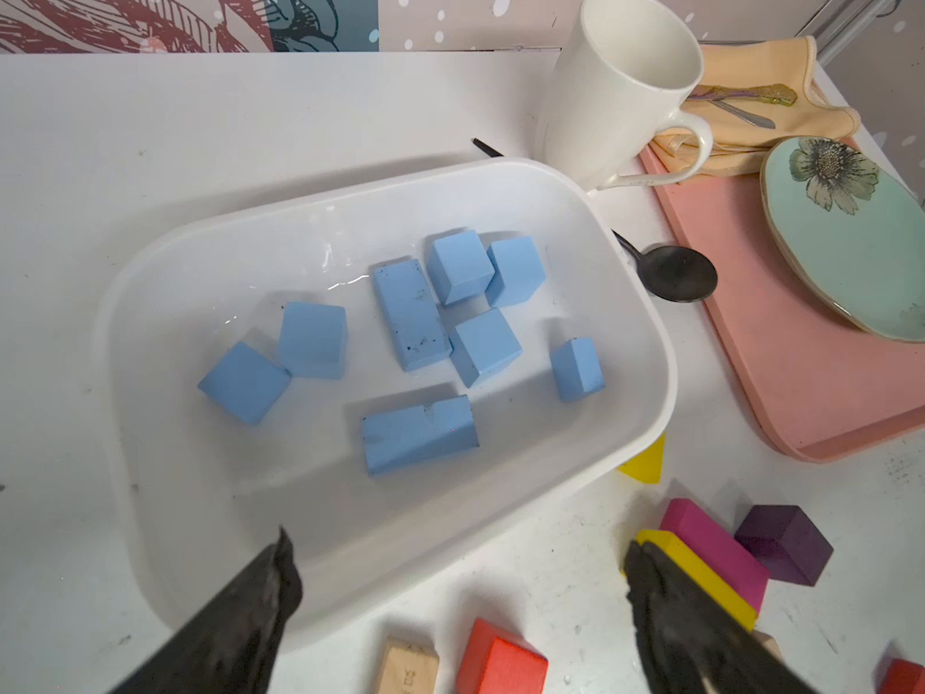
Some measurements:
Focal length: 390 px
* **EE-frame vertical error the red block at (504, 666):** Down 11.0 cm
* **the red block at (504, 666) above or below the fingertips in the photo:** Below
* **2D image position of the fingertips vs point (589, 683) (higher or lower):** Higher
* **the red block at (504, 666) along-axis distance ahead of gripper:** 3.0 cm
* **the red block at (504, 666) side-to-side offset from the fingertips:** Right 2.1 cm
